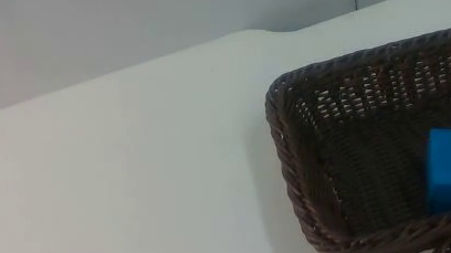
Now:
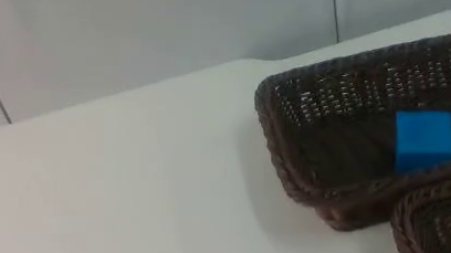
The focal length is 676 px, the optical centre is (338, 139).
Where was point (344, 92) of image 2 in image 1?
[367, 89]
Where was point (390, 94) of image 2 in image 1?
[419, 89]
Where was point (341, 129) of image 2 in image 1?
[363, 132]
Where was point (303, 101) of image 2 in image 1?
[320, 101]
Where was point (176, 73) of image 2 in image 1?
[174, 49]
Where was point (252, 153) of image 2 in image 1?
[263, 157]
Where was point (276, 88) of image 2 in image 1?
[290, 90]
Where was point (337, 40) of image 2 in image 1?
[356, 6]
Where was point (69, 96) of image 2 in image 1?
[54, 80]
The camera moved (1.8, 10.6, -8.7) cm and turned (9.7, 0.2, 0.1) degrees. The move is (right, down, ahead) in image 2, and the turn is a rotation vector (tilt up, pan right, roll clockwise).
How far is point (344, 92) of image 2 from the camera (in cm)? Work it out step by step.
In image 1: (367, 89)
Lens distortion: small
Corrected for the turn = (367, 89) rotated by (-9.7, -0.2, -0.1) degrees = (365, 204)
Disparity in y = 204 - 92 = 112 px
Pixels from centre = 204 - 139 = 65 px
Depth = (focal length * move down - pixels from centre * move ahead) / disparity = (676 * 10.6 - 65 * (-8.7)) / 112 = (7165.6 - (-565.5)) / 112 = 7731.1 / 112 = 69.0 cm
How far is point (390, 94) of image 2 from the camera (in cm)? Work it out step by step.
In image 1: (419, 89)
Lens distortion: small
Corrected for the turn = (419, 89) rotated by (-9.7, -0.2, -0.1) degrees = (417, 204)
Disparity in y = 204 - 94 = 110 px
Pixels from centre = 204 - 139 = 65 px
Depth = (focal length * move down - pixels from centre * move ahead) / disparity = (676 * 10.6 - 65 * (-8.7)) / 110 = (7165.6 - (-565.5)) / 110 = 7731.1 / 110 = 70.3 cm
